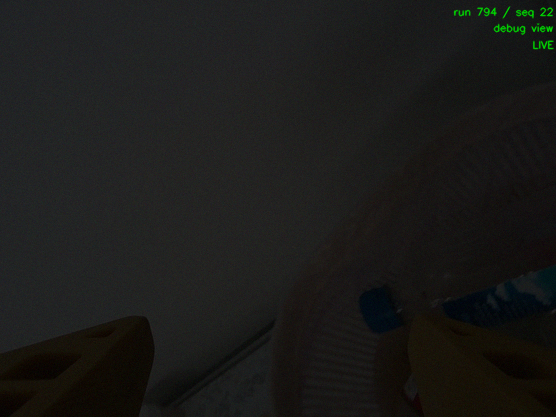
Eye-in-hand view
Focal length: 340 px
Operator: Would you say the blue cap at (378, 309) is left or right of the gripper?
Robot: Right
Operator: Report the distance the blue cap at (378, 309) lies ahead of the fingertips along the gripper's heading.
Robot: About 4.2 in
